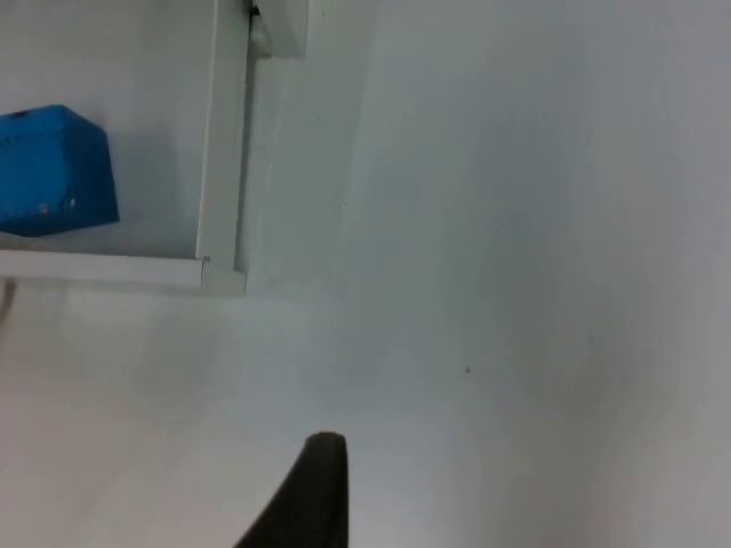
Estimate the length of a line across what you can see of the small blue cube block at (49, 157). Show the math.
True span ~ 6.1 cm
Edge pixels: (43, 107), (60, 230)
Span in pixels = sqrt((60 - 43)**2 + (230 - 107)**2) = 124 px
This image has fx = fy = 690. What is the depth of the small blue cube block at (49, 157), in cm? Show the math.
Distance from the camera = focal length * true span / span in pixels = 690 * 6.1 / 124 = 33.9 cm
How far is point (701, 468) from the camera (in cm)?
34.0
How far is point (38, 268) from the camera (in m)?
0.30
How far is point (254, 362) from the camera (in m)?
0.37
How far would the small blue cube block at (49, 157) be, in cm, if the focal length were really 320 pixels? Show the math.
Distance from the camera = focal length * true span / span in pixels = 320 * 6.1 / 124 = 15.7 cm
